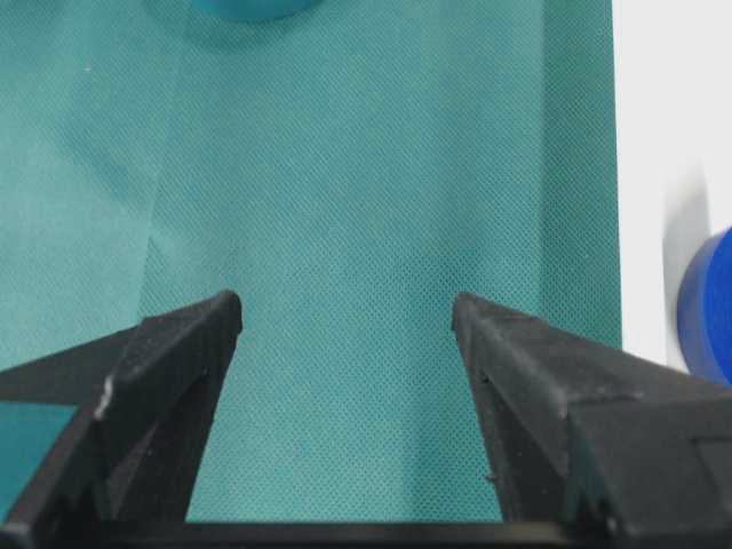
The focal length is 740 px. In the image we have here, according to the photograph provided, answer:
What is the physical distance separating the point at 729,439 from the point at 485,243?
15.8 cm

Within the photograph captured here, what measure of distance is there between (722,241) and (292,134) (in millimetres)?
136

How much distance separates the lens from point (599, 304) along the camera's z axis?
230 millimetres

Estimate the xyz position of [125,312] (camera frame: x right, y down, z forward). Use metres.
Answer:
(-0.074, 0.009, 0.232)

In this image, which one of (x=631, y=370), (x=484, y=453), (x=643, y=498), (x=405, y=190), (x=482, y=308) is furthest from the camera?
(x=405, y=190)

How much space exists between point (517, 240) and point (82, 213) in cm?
14.0

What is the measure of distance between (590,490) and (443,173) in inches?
6.55

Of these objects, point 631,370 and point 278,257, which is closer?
point 631,370

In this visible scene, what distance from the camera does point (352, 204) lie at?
240 mm

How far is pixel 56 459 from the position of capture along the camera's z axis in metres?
0.079

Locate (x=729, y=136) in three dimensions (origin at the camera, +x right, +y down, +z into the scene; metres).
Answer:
(0.119, -0.048, 0.241)

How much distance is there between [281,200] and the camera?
241 millimetres

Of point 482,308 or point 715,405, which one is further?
point 482,308

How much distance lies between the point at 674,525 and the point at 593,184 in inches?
6.98

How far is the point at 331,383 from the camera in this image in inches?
8.88

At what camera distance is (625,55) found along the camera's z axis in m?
0.202

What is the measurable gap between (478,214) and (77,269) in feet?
0.423

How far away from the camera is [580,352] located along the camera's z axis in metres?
0.109

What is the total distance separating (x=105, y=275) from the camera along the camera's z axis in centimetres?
23.5

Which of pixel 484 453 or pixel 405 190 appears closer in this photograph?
pixel 484 453

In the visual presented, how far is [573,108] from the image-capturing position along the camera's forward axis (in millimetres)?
247

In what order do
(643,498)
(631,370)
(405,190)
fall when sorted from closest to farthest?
(643,498) → (631,370) → (405,190)

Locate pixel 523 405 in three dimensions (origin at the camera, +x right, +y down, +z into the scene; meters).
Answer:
(0.024, 0.018, 0.111)
